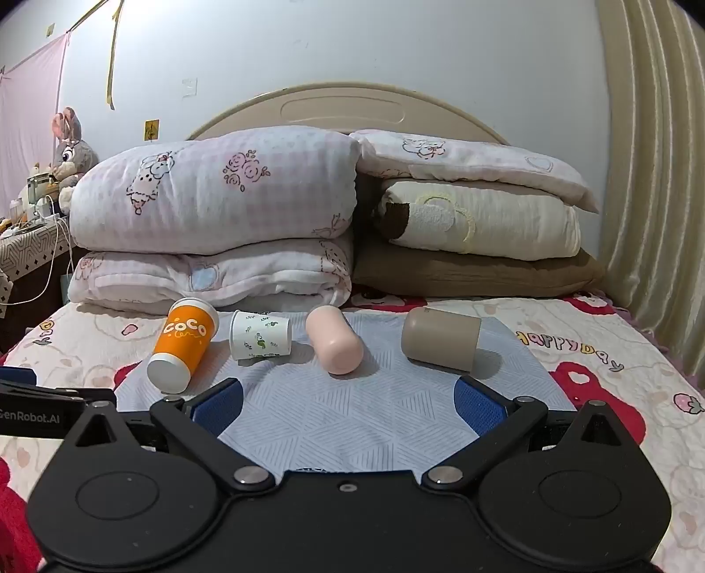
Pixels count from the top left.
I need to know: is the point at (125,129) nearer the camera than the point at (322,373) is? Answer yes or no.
No

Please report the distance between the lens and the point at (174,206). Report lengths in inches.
Roughly 20.6 inches

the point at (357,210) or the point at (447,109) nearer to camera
The point at (357,210)

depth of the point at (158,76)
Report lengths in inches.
Roughly 37.2 inches

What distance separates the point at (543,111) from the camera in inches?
Roughly 36.4 inches

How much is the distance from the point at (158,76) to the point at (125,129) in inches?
Roughly 10.9 inches

